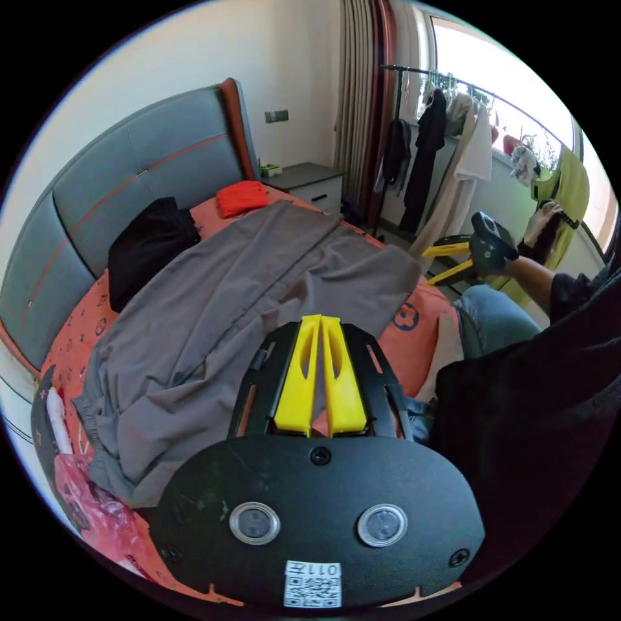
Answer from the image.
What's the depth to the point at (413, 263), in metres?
0.412

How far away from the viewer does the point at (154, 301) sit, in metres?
0.400

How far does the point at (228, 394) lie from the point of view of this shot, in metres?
0.283

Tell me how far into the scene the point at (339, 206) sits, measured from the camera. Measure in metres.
1.137

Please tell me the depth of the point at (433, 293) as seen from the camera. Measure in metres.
0.412

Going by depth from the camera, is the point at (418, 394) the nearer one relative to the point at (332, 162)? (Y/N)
Y

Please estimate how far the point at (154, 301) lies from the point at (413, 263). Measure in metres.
0.713

